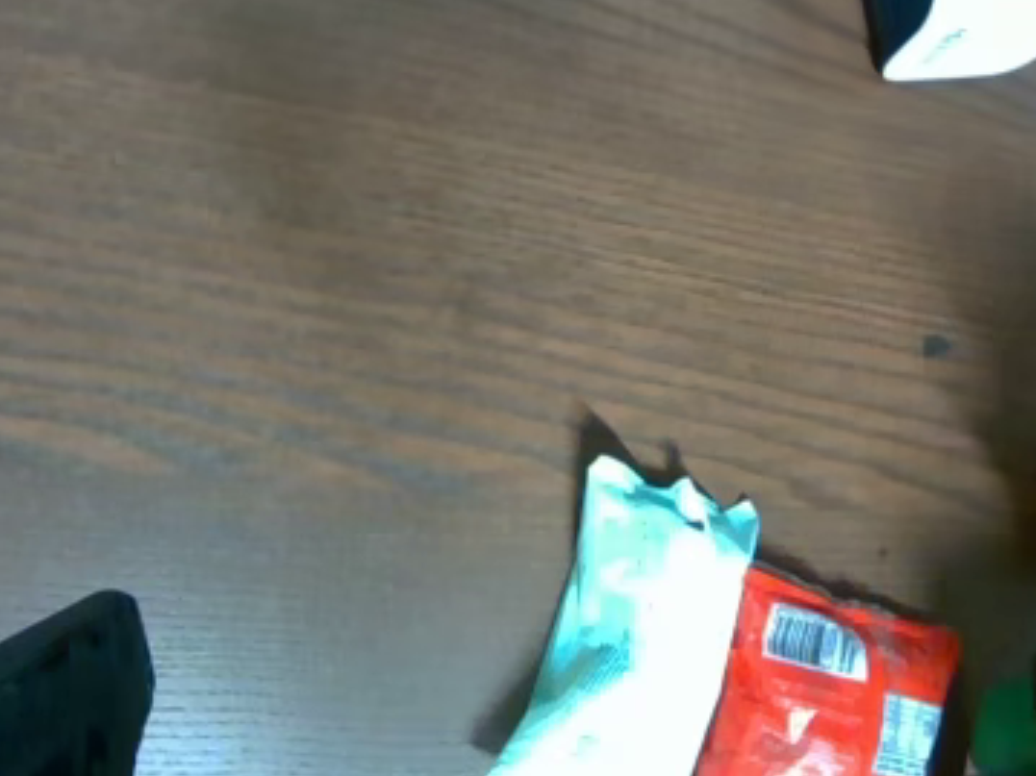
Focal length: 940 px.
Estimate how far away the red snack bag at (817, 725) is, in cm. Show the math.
Physical size ~ 8.8 cm
Endpoints: (721, 700), (928, 756)
Size in the image = sqrt((928 - 721)**2 + (756 - 700)**2) = 214 px
Distance = focal length * physical size / size in the image = 940 * 8.8 / 214 = 38.7 cm
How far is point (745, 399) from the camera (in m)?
0.399
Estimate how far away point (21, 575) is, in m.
0.309
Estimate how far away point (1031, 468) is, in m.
0.441
